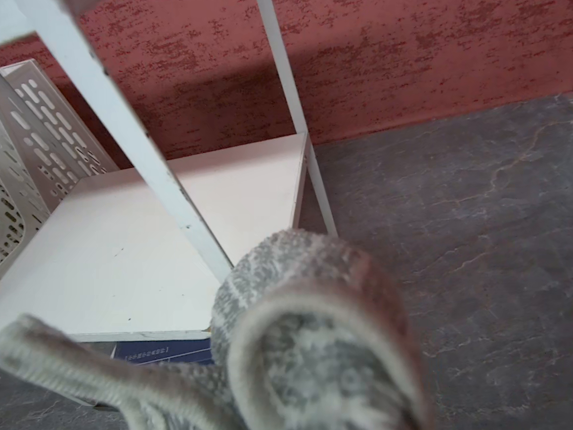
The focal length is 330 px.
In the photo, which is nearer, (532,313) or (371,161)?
(532,313)

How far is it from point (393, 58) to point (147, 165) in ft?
1.718

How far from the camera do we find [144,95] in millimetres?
640

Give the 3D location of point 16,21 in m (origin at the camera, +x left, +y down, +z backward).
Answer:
(0.075, -0.049, -0.097)

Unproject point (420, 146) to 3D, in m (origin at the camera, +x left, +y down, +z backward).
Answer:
(-0.216, -0.101, -0.535)

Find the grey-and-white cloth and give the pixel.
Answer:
(315, 358)

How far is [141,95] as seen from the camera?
2.102 feet

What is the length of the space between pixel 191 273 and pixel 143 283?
0.137ft

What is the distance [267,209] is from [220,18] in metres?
0.394

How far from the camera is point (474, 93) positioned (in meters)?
0.566

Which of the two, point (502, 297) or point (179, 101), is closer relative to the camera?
point (502, 297)

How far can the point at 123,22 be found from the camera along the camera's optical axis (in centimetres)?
55.8

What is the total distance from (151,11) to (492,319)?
2.012 feet

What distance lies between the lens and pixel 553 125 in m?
0.475

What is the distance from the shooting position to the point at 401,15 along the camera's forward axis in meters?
0.506

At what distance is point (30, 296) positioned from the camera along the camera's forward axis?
0.290 m

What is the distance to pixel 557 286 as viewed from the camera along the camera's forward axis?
32.8 cm
